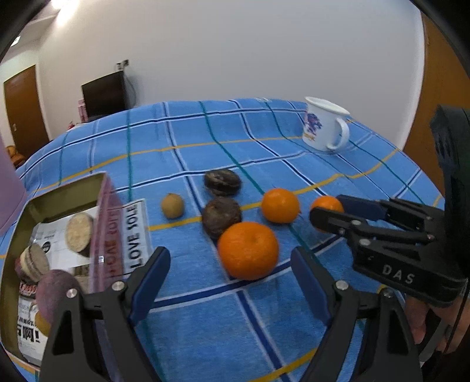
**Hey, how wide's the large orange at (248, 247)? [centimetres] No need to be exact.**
Around 4 centimeters, I'd say.

